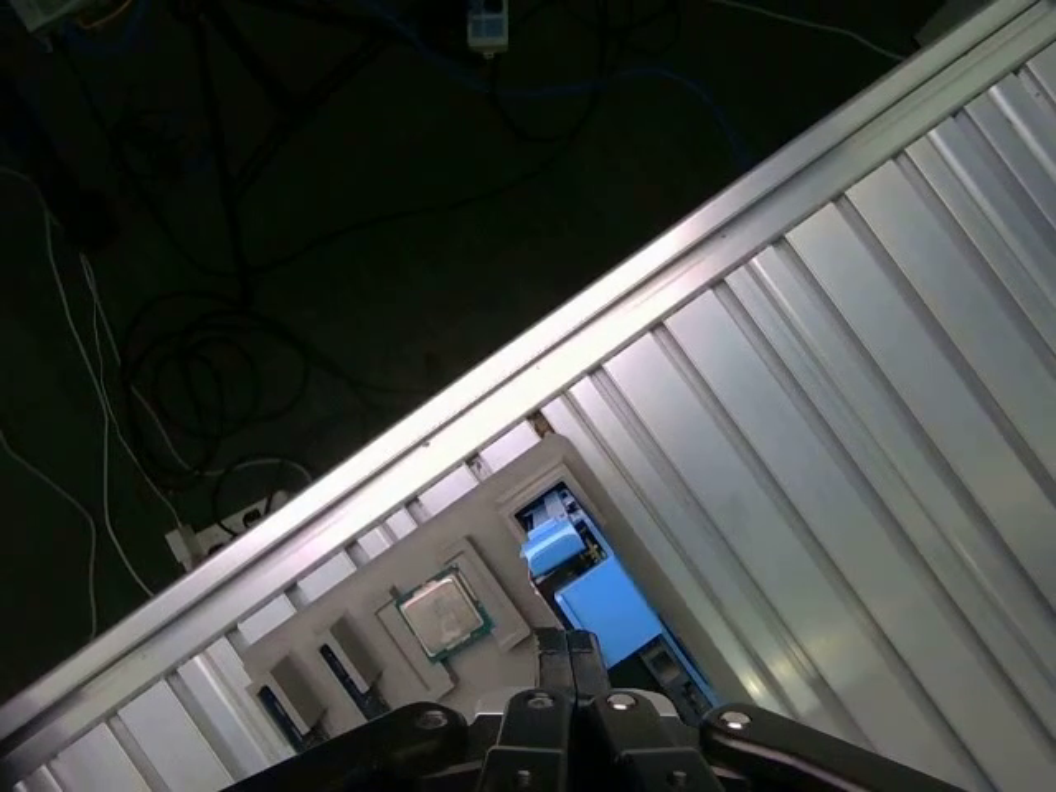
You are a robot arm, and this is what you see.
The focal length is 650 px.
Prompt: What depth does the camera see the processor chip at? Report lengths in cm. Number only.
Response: 32.3

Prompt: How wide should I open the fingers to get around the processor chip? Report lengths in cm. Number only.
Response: 3.5

